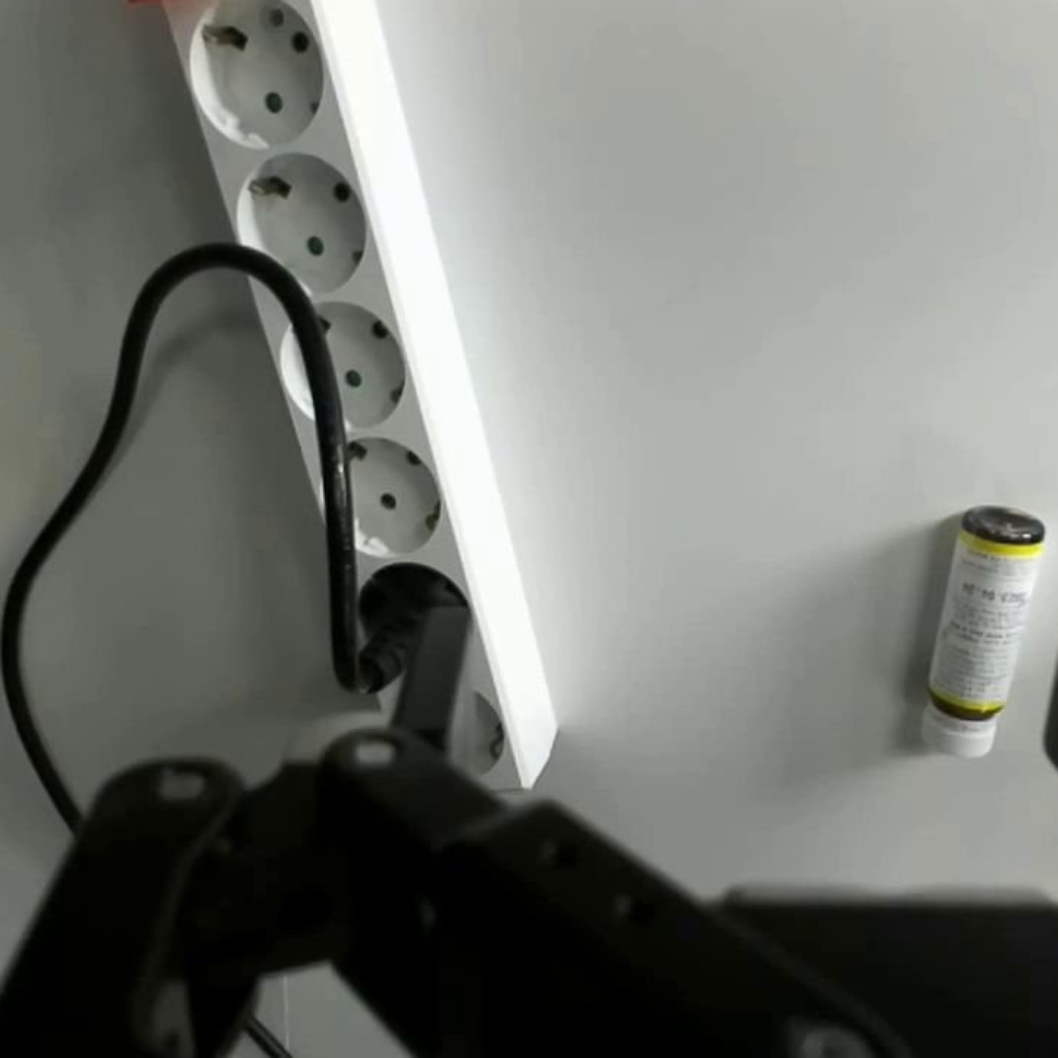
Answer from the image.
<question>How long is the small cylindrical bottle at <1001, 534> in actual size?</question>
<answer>About 0.083 metres.</answer>
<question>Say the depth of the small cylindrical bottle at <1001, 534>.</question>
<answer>About 0.315 metres.</answer>
